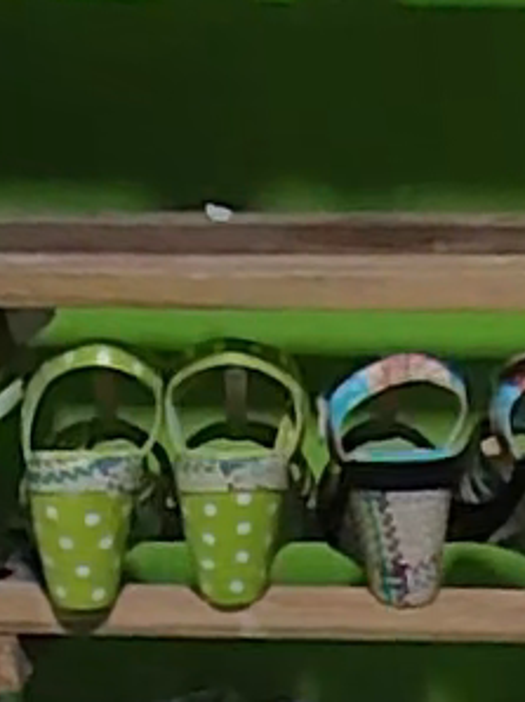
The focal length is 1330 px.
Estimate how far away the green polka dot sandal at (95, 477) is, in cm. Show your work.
Edge pixels: (91, 343), (84, 620)
Physical size ≈ 15.6 cm
Size in the image = √((91 - 84)² + (620 - 343)²) = 277 px
Depth = focal length × physical size / size in the image = 1330 × 15.6 / 277 = 74.9 cm
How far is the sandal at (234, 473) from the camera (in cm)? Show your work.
Edge pixels: (234, 350), (234, 609)
Physical size ≈ 14.7 cm
Size in the image = 609 - 350 = 259 px
Depth = focal length × physical size / size in the image = 1330 × 14.7 / 259 = 75.5 cm
